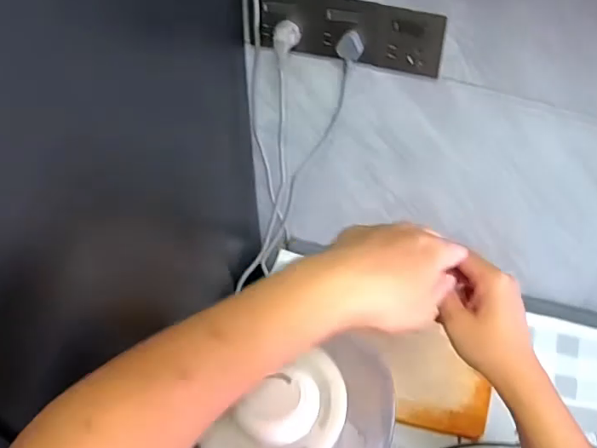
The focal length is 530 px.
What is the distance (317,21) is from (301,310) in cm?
45.4

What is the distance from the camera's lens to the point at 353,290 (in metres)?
0.300

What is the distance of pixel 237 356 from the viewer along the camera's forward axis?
28.1 cm

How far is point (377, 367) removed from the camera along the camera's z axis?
17.15 inches

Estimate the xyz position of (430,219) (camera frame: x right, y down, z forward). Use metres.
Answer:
(0.206, -0.006, 0.808)

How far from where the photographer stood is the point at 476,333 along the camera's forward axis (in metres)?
0.398

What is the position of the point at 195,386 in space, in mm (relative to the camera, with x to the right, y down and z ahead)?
(-56, 88, 272)

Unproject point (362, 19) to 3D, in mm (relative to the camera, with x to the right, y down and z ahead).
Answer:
(77, -249, 606)

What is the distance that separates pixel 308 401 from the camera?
0.372m

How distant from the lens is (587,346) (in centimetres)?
81.4

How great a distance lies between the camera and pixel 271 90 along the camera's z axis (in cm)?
71.7

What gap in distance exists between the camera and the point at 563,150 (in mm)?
639

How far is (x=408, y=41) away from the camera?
23.75 inches
